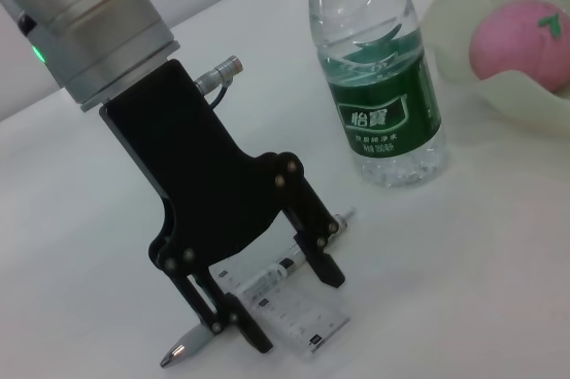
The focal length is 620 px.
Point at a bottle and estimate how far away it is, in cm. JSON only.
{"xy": [362, 15], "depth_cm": 34.4}
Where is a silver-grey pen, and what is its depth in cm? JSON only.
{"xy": [179, 352], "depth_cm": 36.0}
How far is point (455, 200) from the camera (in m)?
0.382
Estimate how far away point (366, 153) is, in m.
0.398
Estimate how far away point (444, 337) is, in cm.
31.0
